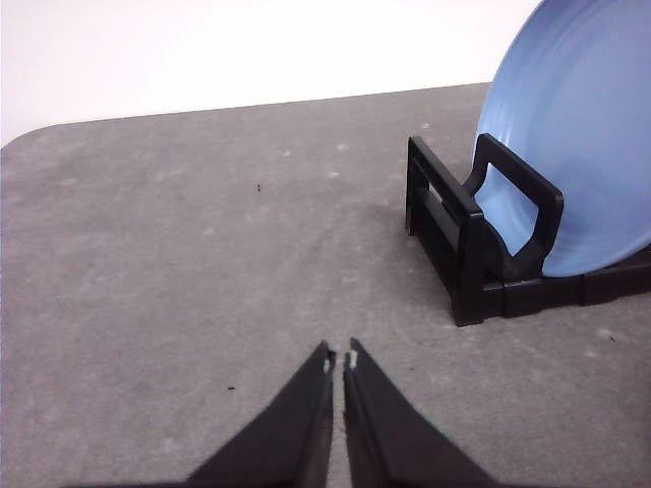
Operator: What's farther from the viewpoint: the spot at pixel (214, 271) or the spot at pixel (610, 385)?
Robot: The spot at pixel (214, 271)
Operator: Determine whether the spot at pixel (255, 15) is located at a distance greater than 50 inches from the camera. (yes/no)
Robot: No
Operator: Pick the nearer of the spot at pixel (549, 178) and the spot at pixel (547, 229).
Robot: The spot at pixel (547, 229)
Operator: Checking: how far is the spot at pixel (478, 182) from my camera right now?
Robot: About 14.1 inches
Operator: Is the spot at pixel (255, 264) less than 8 inches out from the lens? (yes/no)
Robot: No
